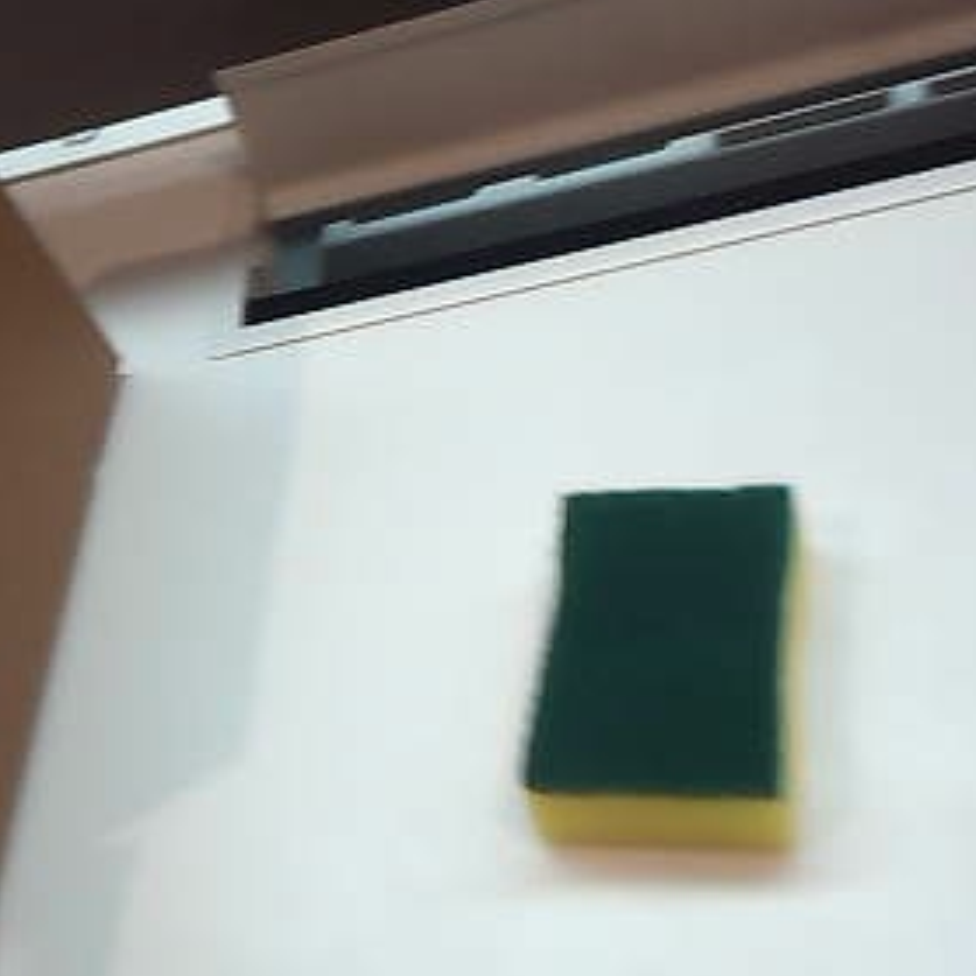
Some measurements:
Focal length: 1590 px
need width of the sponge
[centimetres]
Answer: 6.5 cm.
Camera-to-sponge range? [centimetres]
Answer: 41.9 cm.
